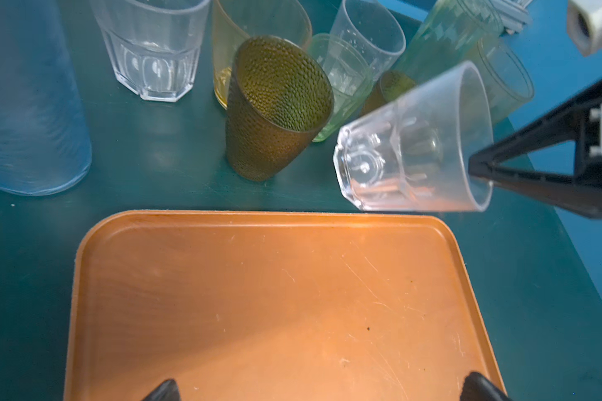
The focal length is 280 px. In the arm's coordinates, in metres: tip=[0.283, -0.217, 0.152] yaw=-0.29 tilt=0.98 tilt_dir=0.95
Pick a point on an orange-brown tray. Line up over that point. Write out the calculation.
Orange-brown tray: pixel (309, 321)
Going straight down, the gripper lands at: (234, 379)
Offset right in the picture: about 0.060 m
Offset up in the picture: about 0.042 m
Picture right, in the arm's axes = (cos(yaw), sin(yaw)) = (cos(-0.29), sin(-0.29)) = (0.958, -0.286)
Picture up, in the arm's axes = (-sin(yaw), cos(yaw)) = (0.286, 0.958)
Move = offset right * picture right + offset up * picture up = 0.060 * (0.958, -0.286) + 0.042 * (0.286, 0.958) = (0.069, 0.023) m
Goal = tip + move = (0.283, -0.217) + (0.069, 0.023) = (0.352, -0.194) m
Length of the move = sqrt(0.069^2 + 0.023^2) = 0.073 m
Already lined up (within 0.02 m)? 0.073 >= 0.02, so no
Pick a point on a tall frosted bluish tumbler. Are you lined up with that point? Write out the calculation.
Tall frosted bluish tumbler: pixel (5, 117)
Going straight down, the gripper lands at: (234, 379)
Offset right in the picture: about -0.134 m
Offset up in the picture: about 0.107 m
Picture right, in the arm's axes = (cos(yaw), sin(yaw)) = (cos(-0.29), sin(-0.29)) = (0.958, -0.286)
Picture up, in the arm's axes = (-sin(yaw), cos(yaw)) = (0.286, 0.958)
Move = offset right * picture right + offset up * picture up = -0.134 * (0.958, -0.286) + 0.107 * (0.286, 0.958) = (-0.098, 0.141) m
Goal = tip + move = (0.283, -0.217) + (-0.098, 0.141) = (0.185, -0.076) m
Length of the move = sqrt((-0.098)^2 + 0.141^2) = 0.172 m
Lined up (within 0.02 m)? 0.172 >= 0.02, so no
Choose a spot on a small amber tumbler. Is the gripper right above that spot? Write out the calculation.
Small amber tumbler: pixel (279, 91)
Going straight down, the gripper lands at: (234, 379)
Offset right in the picture: about 0.000 m
Offset up in the picture: about 0.211 m
Picture right, in the arm's axes = (cos(yaw), sin(yaw)) = (cos(-0.29), sin(-0.29)) = (0.958, -0.286)
Picture up, in the arm's axes = (-sin(yaw), cos(yaw)) = (0.286, 0.958)
Move = offset right * picture right + offset up * picture up = 0.000 * (0.958, -0.286) + 0.211 * (0.286, 0.958) = (0.060, 0.202) m
Goal = tip + move = (0.283, -0.217) + (0.060, 0.202) = (0.343, -0.015) m
Length of the move = sqrt(0.060^2 + 0.202^2) = 0.211 m
Lined up (within 0.02 m)? 0.211 >= 0.02, so no
